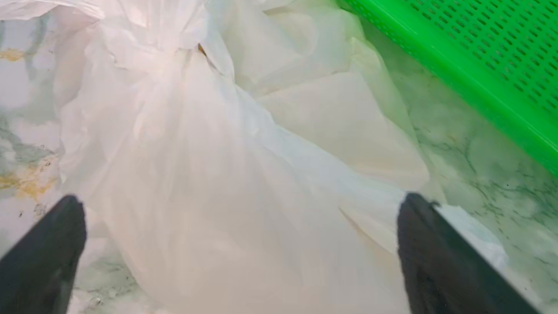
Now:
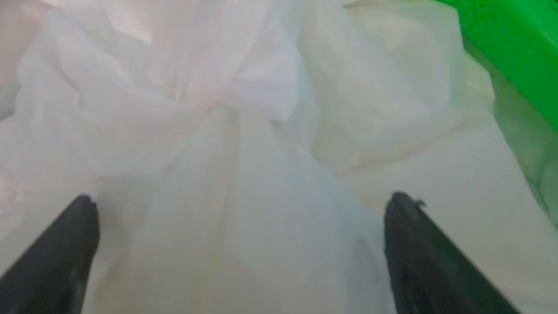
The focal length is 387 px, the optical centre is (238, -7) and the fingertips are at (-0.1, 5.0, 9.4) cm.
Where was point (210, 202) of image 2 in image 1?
[172, 94]
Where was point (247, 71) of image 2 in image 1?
[187, 28]
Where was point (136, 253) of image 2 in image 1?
[135, 133]
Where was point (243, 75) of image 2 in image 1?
[185, 31]
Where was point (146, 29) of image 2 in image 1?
[144, 19]
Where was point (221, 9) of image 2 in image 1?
[176, 4]
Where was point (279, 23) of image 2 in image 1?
[204, 7]
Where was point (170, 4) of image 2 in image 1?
[153, 4]
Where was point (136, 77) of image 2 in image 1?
[139, 40]
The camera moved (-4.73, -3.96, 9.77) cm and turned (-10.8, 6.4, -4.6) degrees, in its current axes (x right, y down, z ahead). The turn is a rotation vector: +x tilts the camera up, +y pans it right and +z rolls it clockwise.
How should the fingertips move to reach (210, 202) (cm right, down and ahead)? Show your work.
Match in image 1: (172, 94)
Lens distortion: small
Without the rotation = (172, 94) rotated by (10.8, -6.4, 4.6) degrees = (124, 13)
Parallax in y = 13 - 202 = -189 px
Pixels from centre = 13 - (-7) = 20 px
Depth = (focal length × move down - pixels from centre × move ahead) / parallax = (387 × (-3.96) - 20 × 9.77) / (-189) = (-1532.52 - 195.4) / (-189) = -1727.92 / (-189) = 9.1 cm
Right of the camera ≈ -0.7 cm
Down from the camera ≈ 4.6 cm
From the fingertips = (right, down, depth) - fingertips = (-0.7, 4.6, 9.1) - (-0.1, 5.0, 9.4) = (-0.6, -0.4, -0.3) cm
Between the fingers? yes
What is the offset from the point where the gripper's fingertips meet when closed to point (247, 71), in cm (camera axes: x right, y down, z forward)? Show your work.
Match in image 1: (187, 28)
Lens distortion: small
Without the rotation = (187, 28) rotated by (10.8, -6.4, 4.6) degrees = (142, -51)
Parallax in y = -51 - 71 = -122 px
Pixels from centre = -51 - (-7) = -44 px
Depth = (focal length × move down - pixels from centre × move ahead) / parallax = (387 × (-3.96) - (-44) × 9.77) / (-122) = (-1532.52 - (-429.88)) / (-122) = -1102.64 / (-122) = 9.0 cm
Right of the camera = (x - centre x) × depth / focal length = (247 - 238) × 9.0 / 387 = 0.2 cm
Down from the camera = (y - centre y) × depth / focal length = (71 - (-7)) × 9.0 / 387 = 1.8 cm
From the fingertips = (right, down, depth) - fingertips = (0.2, 1.8, 9.0) - (-0.1, 5.0, 9.4) = (0.3, -3.2, -0.4) cm
Between the fingers? no
